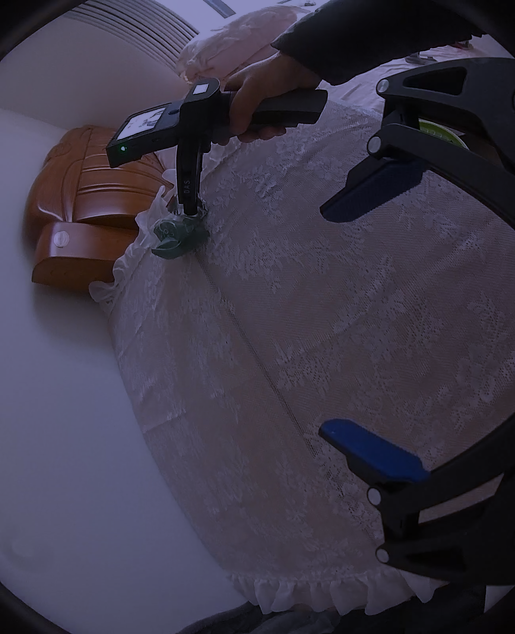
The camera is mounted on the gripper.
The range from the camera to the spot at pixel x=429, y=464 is 0.147 m.
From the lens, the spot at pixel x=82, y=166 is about 0.561 m away.
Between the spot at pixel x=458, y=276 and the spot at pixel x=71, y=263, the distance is 0.576 m.
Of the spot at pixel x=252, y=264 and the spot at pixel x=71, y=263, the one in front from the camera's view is the spot at pixel x=252, y=264.
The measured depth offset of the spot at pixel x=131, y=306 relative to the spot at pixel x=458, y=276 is 0.254 m.
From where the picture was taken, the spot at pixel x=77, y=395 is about 0.327 m away.
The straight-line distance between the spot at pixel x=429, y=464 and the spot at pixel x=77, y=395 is 0.498 m.
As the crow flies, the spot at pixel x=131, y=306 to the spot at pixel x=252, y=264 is 0.269 m.
